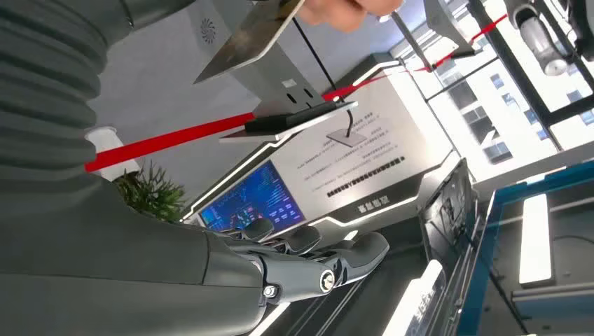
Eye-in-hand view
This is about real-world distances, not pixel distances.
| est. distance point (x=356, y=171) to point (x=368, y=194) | 0.37 metres |
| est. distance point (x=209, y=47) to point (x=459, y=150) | 4.05 metres |
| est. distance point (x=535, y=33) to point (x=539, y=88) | 2.98 metres |
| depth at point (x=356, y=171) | 4.43 metres |
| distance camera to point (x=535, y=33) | 1.25 metres |
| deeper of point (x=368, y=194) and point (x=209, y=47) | Point (x=368, y=194) |
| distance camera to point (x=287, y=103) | 0.98 metres |
